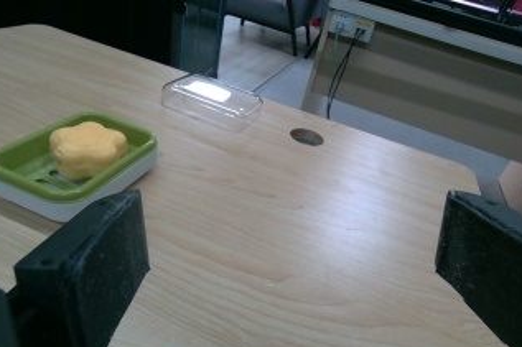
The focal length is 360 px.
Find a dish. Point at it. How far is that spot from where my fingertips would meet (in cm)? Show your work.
Where the fingertips would meet: pixel (301, 217), depth ~ 11.2 cm
Dish: pixel (23, 181), depth ~ 27.7 cm
Ahead = object depth - fingertip depth = 27.7 - 11.2 = 16.5 cm
Right of the fingertips ~ -20.3 cm
Down from the fingertips ~ -1.8 cm
Total distance = sqrt(ahead**2 + right**2 + down**2) = sqrt(16.5**2 + (-20.3)**2 + (-1.8)**2) = 26.2 cm
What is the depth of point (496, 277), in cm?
7.7
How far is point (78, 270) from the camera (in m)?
0.06
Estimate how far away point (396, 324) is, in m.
0.28
